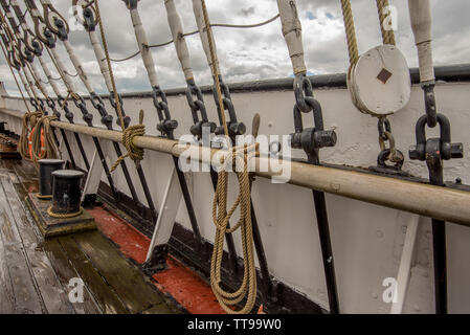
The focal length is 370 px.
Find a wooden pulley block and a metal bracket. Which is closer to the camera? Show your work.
Wooden pulley block: at (380, 81), depth ~ 127.4 cm
Metal bracket: at (164, 224), depth ~ 224.6 cm
Comparison: 127.4 < 224.6
Closer to the camera: wooden pulley block
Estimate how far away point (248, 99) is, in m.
1.877
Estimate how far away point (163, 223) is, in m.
2.240
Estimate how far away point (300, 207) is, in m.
1.695
